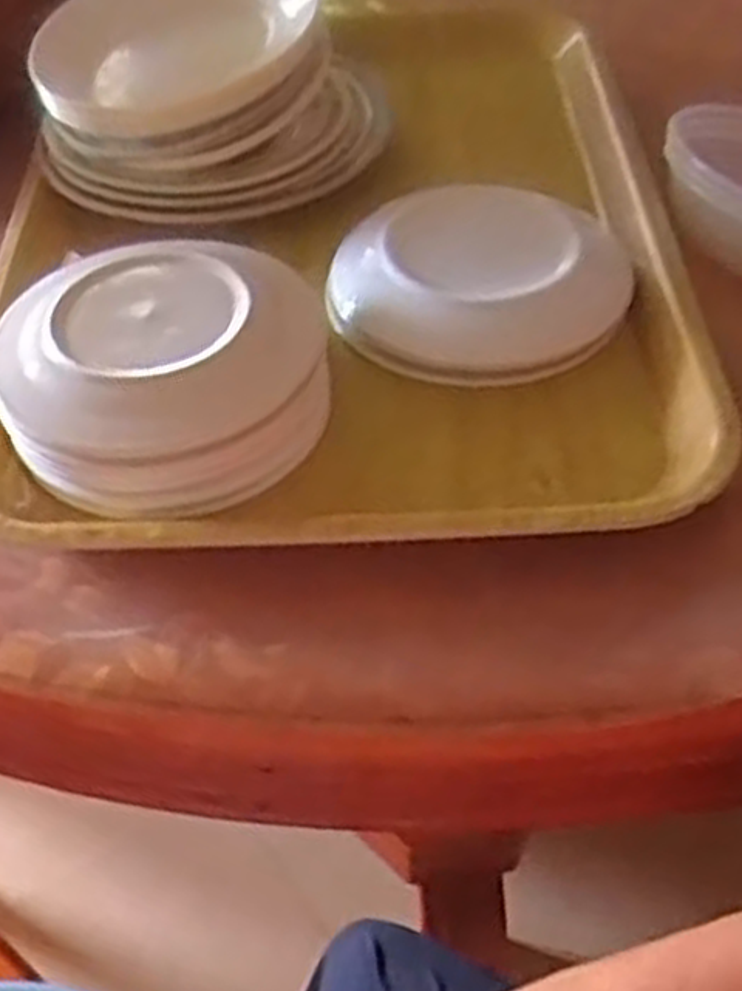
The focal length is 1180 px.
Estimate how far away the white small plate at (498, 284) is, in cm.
56.9
